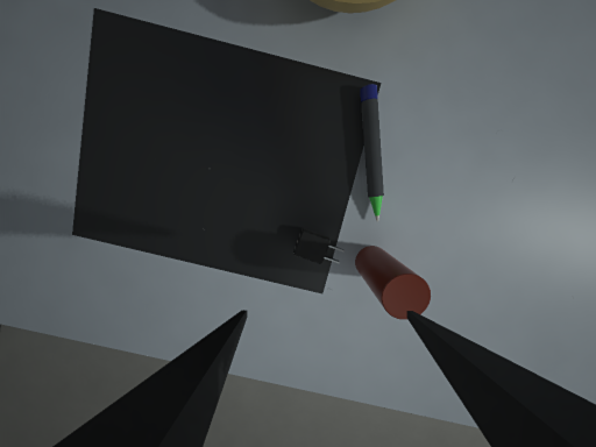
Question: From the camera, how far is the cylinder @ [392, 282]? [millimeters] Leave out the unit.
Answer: 158

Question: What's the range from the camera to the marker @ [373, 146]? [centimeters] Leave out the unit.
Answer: 20.6

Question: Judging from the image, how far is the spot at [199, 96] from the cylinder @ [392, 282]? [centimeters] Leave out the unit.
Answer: 23.4

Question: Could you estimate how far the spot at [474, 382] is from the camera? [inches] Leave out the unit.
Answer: 3.0

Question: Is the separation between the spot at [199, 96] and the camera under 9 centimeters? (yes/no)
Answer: No.

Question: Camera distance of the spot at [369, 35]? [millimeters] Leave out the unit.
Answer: 207

